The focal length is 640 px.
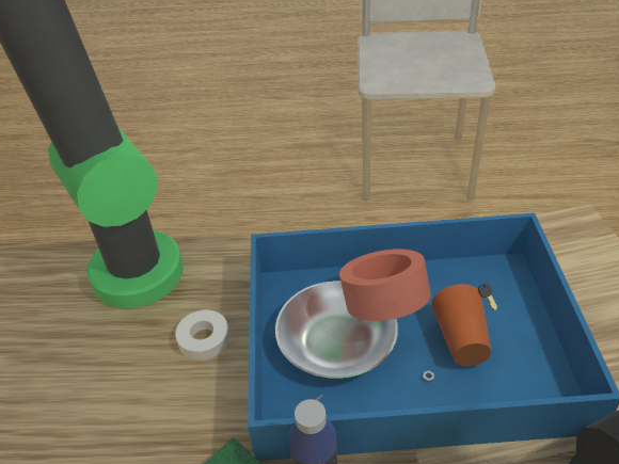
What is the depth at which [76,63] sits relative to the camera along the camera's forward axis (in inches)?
27.42

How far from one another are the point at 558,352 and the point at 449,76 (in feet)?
4.771

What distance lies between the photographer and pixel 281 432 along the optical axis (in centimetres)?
69.5

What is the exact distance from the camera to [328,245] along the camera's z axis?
91.6cm

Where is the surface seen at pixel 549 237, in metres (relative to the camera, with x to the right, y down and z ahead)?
(0.362, 0.008, 0.973)

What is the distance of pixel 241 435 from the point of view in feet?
2.500

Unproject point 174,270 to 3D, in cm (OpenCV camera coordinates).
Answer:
(-19.4, 5.5, 92.5)

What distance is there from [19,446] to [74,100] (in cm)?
41.5

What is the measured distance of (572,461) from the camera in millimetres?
684

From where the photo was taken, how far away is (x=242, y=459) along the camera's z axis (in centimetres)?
71.0

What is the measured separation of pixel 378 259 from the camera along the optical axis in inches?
33.29

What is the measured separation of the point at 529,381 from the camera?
78.9 centimetres

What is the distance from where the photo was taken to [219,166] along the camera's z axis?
257.6 cm

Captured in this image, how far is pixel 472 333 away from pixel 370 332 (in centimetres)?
13.7

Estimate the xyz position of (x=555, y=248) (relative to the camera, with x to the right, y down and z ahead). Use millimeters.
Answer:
(365, 24, 956)

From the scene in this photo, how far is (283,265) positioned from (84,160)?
316mm
